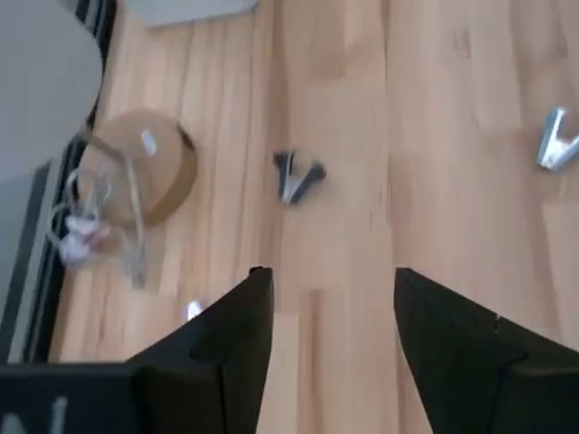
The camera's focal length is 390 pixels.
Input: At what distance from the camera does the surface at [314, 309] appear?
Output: 38.7 cm
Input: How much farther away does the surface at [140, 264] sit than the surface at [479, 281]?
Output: 9.3 cm
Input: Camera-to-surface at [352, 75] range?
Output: 45.4 cm
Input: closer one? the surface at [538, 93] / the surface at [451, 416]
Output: The surface at [451, 416]
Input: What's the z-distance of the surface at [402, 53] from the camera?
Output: 44.5 cm
